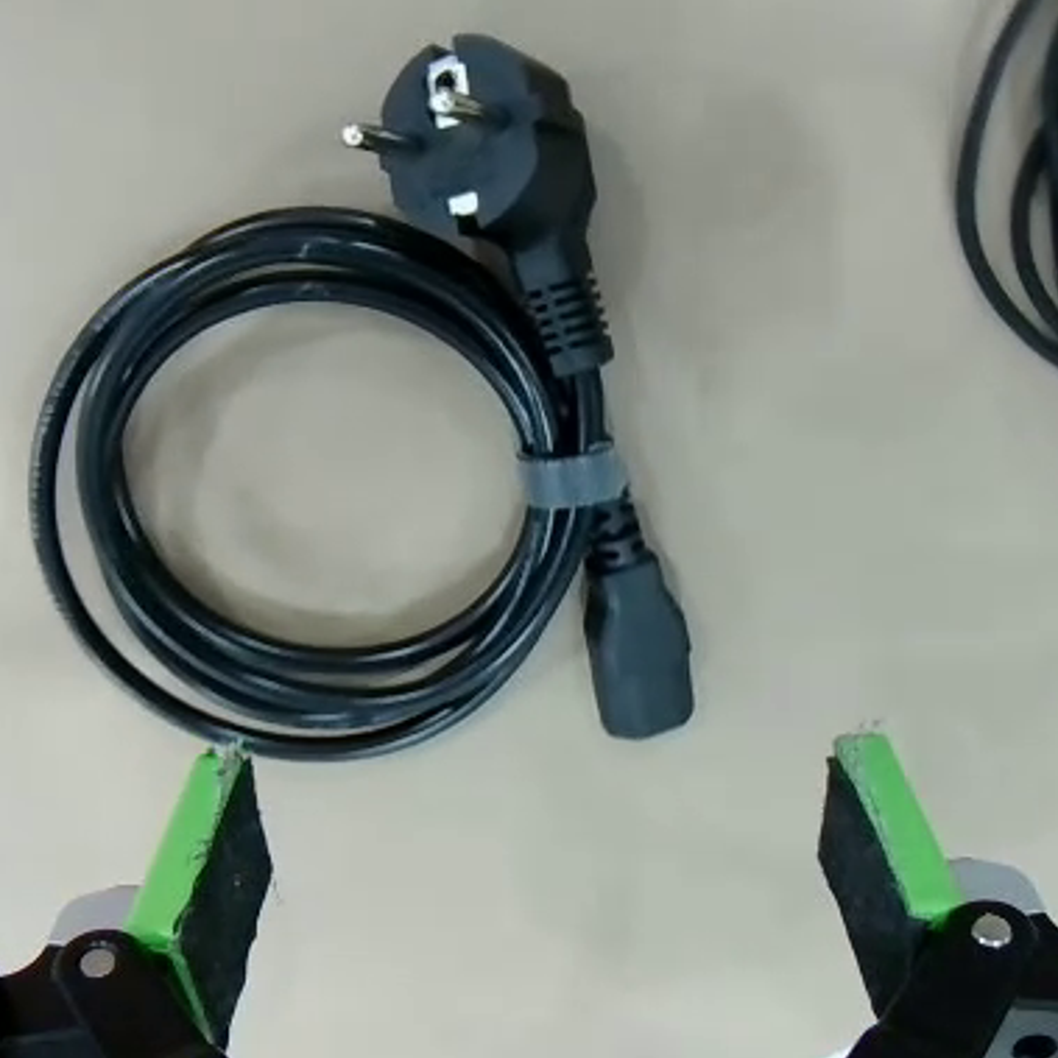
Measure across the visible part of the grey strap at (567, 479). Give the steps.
Real size ≈ 2.0 cm
Opposite edges: (526, 487), (623, 470)
Apparent size = √((623 − 526)² + (487 − 470)²) = 98 px
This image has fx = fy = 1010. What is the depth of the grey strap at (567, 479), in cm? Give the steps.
Distance from the camera = focal length × real size / apparent size = 1010 × 2.0 / 98 = 20.6 cm
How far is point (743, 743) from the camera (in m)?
0.254
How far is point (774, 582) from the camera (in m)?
0.240
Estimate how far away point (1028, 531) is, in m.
0.240
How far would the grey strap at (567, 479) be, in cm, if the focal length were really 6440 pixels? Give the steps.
Distance from the camera = focal length × real size / apparent size = 6440 × 2.0 / 98 = 131.4 cm
